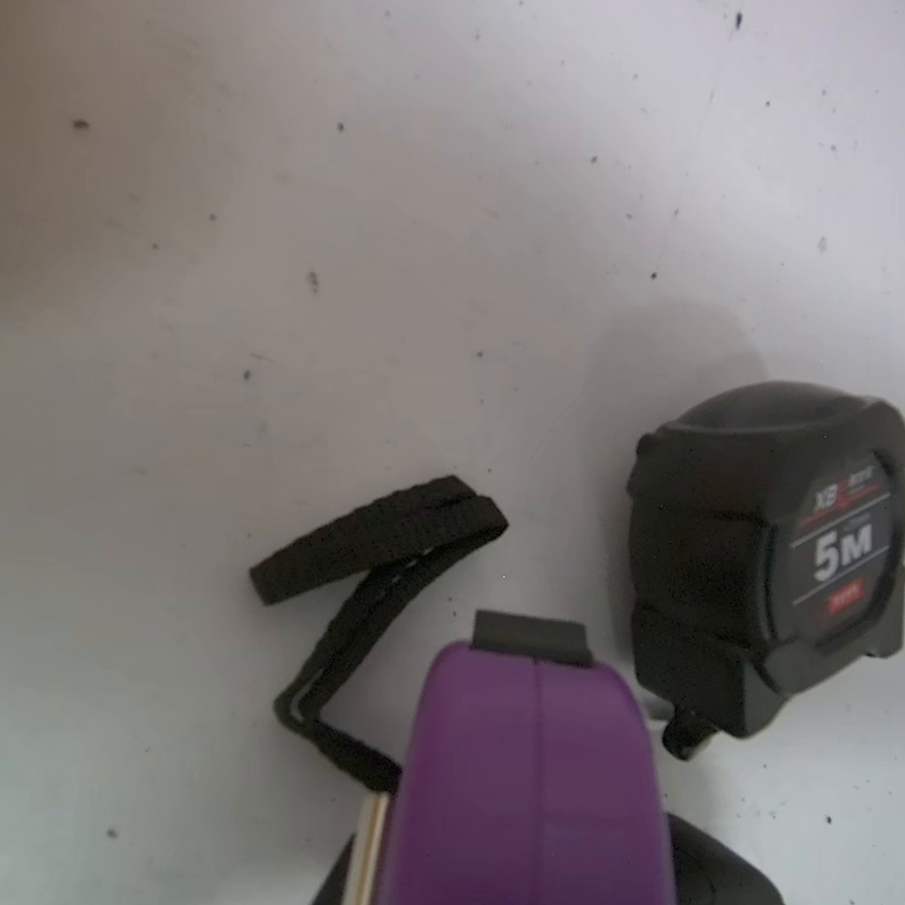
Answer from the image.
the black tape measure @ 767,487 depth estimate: 11.3 cm
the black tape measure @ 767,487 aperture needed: 6.4 cm
